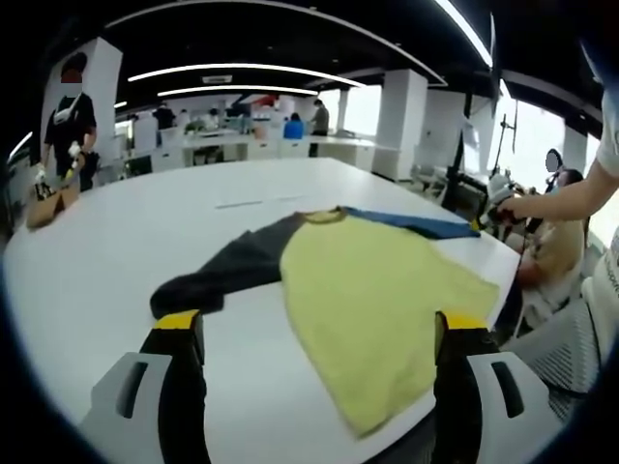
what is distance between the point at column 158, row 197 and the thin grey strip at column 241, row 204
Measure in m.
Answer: 0.33 m
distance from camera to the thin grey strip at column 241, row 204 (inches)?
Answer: Around 21 in.
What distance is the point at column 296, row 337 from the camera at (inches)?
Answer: Roughly 8 in.
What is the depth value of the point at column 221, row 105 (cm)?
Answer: Roughly 507 cm from the viewpoint.
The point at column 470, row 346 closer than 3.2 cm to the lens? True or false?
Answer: False.
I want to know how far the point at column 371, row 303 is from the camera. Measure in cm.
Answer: The depth is 27 cm.
